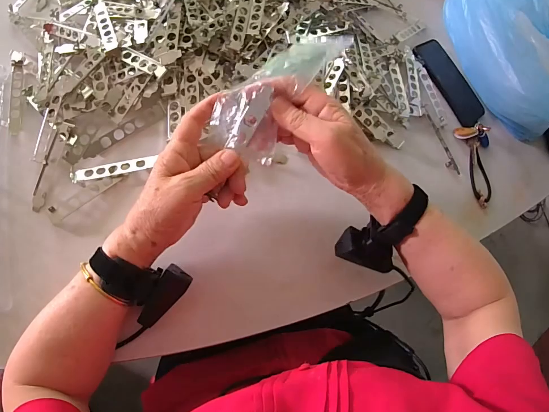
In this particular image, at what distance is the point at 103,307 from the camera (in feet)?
0.961

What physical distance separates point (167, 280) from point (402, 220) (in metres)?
0.242

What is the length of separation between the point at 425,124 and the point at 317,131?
0.912 ft

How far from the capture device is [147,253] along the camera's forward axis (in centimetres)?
30.9

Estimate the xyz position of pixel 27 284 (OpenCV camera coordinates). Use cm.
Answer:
(-28.3, 10.5, 32.7)

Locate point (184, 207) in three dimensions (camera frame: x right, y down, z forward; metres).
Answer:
(-0.080, 0.002, 0.304)

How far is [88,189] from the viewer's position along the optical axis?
36.8 centimetres

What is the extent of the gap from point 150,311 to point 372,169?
0.852ft

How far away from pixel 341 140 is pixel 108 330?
28.6 centimetres

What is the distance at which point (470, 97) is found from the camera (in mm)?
535

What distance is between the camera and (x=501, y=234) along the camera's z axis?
1347 millimetres

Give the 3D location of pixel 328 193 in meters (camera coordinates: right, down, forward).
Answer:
(0.068, -0.015, 0.439)

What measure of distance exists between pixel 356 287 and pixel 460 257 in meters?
0.145

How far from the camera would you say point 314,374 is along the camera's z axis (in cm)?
29.7

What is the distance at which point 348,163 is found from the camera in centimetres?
31.4

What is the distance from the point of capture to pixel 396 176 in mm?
327

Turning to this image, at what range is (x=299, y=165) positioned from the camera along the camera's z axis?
0.437 meters

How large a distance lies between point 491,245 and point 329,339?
3.917 feet
